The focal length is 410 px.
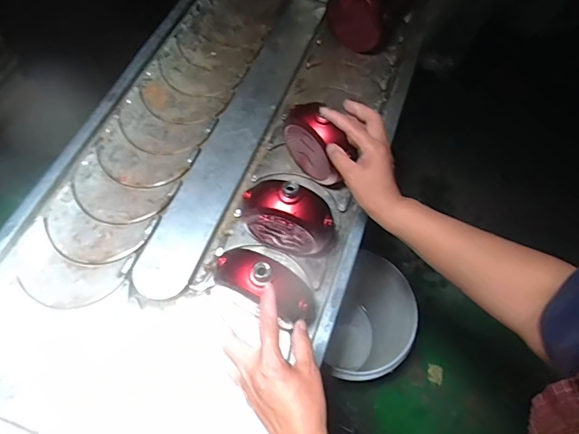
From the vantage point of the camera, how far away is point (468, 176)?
1309 millimetres

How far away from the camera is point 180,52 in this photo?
854 millimetres

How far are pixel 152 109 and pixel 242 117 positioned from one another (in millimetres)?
172

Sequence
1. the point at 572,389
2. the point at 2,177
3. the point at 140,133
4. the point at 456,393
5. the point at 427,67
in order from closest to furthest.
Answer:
the point at 572,389 < the point at 140,133 < the point at 427,67 < the point at 456,393 < the point at 2,177

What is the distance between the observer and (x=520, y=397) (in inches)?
44.98

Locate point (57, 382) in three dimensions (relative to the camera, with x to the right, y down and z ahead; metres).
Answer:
(-0.325, 0.232, 0.576)

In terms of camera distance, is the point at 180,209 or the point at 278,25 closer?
the point at 180,209

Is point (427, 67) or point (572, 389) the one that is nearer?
point (572, 389)

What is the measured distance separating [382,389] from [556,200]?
2.509 ft

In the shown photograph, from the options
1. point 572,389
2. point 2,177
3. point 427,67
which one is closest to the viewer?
point 572,389

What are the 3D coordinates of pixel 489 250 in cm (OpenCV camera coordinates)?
(21.4, 3.6, 43.9)

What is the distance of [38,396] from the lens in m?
0.571

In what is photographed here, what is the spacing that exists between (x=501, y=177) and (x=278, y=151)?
2.574 ft

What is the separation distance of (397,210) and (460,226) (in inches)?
2.83

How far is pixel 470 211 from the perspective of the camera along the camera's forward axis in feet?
4.610

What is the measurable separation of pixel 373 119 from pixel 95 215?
0.474 meters

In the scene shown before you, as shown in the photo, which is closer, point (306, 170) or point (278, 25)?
point (306, 170)

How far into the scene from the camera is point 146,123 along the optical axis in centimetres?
77.5

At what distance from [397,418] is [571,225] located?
2.544ft

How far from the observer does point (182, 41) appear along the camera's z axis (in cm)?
86.6

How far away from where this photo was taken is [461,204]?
1411mm

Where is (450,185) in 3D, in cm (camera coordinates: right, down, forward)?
(54.3, -10.5, 139.0)

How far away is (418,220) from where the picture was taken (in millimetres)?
476
